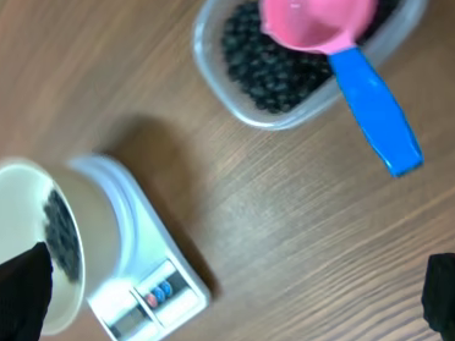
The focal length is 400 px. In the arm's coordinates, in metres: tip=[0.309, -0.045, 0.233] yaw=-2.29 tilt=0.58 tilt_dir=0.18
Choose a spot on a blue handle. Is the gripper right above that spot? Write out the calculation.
Blue handle: pixel (379, 117)
Where the gripper would land: (388, 147)
Gap right in the picture ~ 0.006 m, after correcting for the viewing angle (in raw pixels, the point is left of the landing spot)
Gap up in the picture ~ 0.028 m
Picture right, in the arm's axes = (cos(yaw), sin(yaw)) = (cos(-2.29), sin(-2.29)) = (-0.659, -0.752)
Picture up, in the arm's axes = (-sin(yaw), cos(yaw)) = (0.752, -0.659)
Move = gap right * picture right + gap up * picture up = 0.006 * (-0.659, -0.752) + 0.028 * (0.752, -0.659) = (0.017, -0.023) m
New position = tip + move = (0.309, -0.045) + (0.017, -0.023) = (0.326, -0.068) m
Length of the move = sqrt(0.017**2 + (-0.023)**2) = 0.029 m
Lined up (within 0.02 m)? 0.029 >= 0.02, so no
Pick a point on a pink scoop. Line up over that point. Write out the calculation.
Pink scoop: pixel (317, 1)
Where the gripper would land: (388, 147)
Gap right in the picture ~ -0.041 m
Gap up in the picture ~ 0.105 m
Picture right, in the arm's axes = (cos(yaw), sin(yaw)) = (cos(-2.29), sin(-2.29)) = (-0.659, -0.752)
Picture up, in the arm's axes = (-sin(yaw), cos(yaw)) = (0.752, -0.659)
Move = gap right * picture right + gap up * picture up = -0.041 * (-0.659, -0.752) + 0.105 * (0.752, -0.659) = (0.106, -0.038) m
New position = tip + move = (0.309, -0.045) + (0.106, -0.038) = (0.415, -0.083) m
Length of the move = sqrt(0.106**2 + (-0.038)**2) = 0.113 m
Lined up before the move (within 0.02 m)? 0.113 >= 0.02, so no
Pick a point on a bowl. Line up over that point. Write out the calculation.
Bowl: pixel (21, 181)
Where the gripper would land: (388, 147)
Gap right in the picture ~ -0.361 m
Gap up in the picture ~ -0.053 m
Picture right, in the arm's axes = (cos(yaw), sin(yaw)) = (cos(-2.29), sin(-2.29)) = (-0.659, -0.752)
Picture up, in the arm's axes = (-sin(yaw), cos(yaw)) = (0.752, -0.659)
Move = gap right * picture right + gap up * picture up = -0.361 * (-0.659, -0.752) + (-0.053) * (0.752, -0.659) = (0.198, 0.306) m
New position = tip + move = (0.309, -0.045) + (0.198, 0.306) = (0.507, 0.261) m
Length of the move = sqrt(0.198**2 + 0.306**2) = 0.364 m
Lined up before the move (within 0.02 m)? 0.364 >= 0.02, so no
